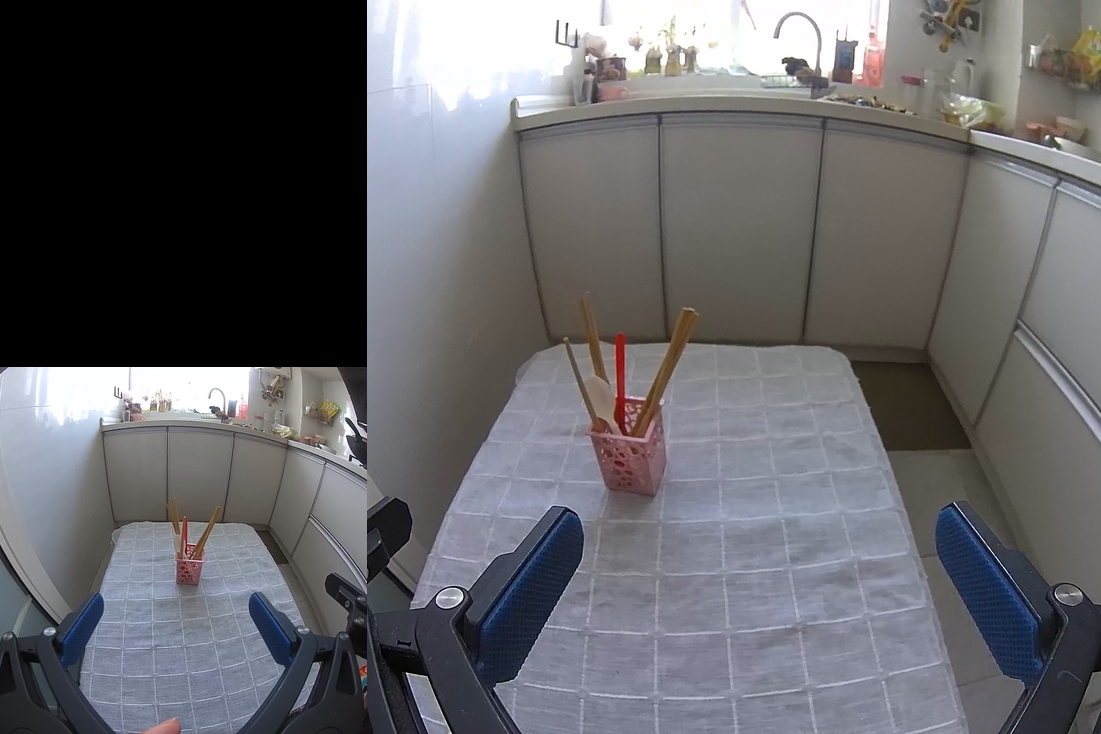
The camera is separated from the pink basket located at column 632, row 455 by 43.4 cm.
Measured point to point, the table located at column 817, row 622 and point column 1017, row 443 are 67.1 cm apart.
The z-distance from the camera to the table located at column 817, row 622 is 31.7 cm.
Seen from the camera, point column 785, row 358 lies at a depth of 71.8 cm.
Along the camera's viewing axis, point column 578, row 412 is 55.5 cm out.
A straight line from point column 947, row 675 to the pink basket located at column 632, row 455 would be 41.7 cm long.
